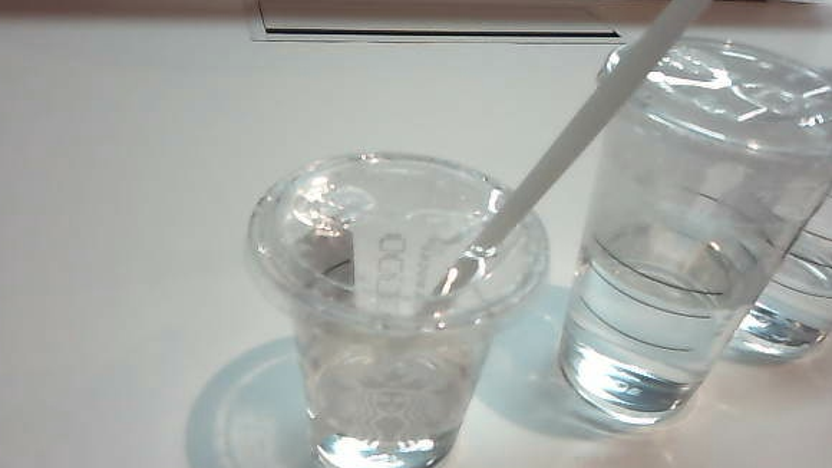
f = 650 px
The width of the tall cup at (725, 151) is 8 cm.
Measured from the camera, the tall cup at (725, 151) is 20 cm away.
